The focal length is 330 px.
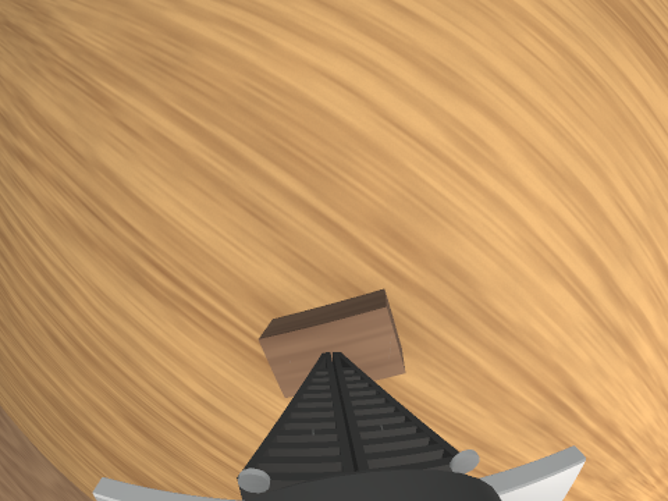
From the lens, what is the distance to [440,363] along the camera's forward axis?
0.137 m

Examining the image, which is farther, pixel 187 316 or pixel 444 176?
pixel 187 316

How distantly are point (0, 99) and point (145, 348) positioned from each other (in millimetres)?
217

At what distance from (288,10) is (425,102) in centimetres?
6.8

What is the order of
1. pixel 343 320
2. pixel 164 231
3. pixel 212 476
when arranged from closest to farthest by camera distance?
pixel 343 320 < pixel 164 231 < pixel 212 476

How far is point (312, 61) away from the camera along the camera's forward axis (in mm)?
116

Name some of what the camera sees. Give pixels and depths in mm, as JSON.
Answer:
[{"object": "block", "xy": [331, 333], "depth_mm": 117}]

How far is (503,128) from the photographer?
0.372 ft

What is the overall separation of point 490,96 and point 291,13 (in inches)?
3.43

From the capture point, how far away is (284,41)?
0.377ft

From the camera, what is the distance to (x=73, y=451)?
7.83 inches

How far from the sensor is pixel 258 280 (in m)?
0.138

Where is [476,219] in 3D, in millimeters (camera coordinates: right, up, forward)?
(56, 12, 122)

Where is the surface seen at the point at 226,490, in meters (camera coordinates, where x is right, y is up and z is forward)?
(-0.070, -0.163, 0.174)

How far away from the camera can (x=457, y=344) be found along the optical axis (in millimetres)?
134

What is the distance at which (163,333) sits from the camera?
0.493 ft

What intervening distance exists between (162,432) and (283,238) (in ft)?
0.502
